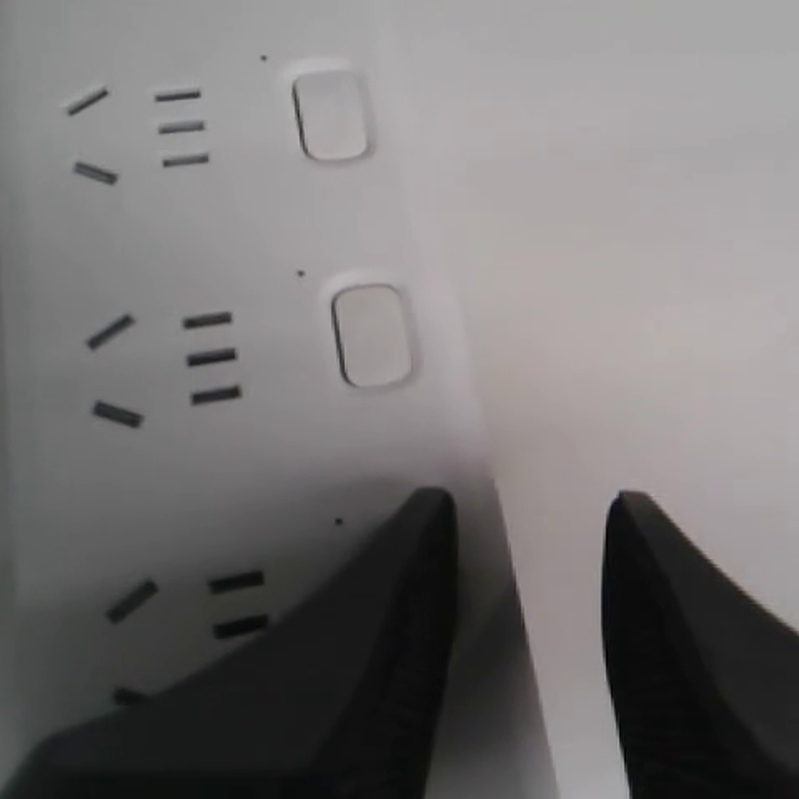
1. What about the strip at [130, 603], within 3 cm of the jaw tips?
no
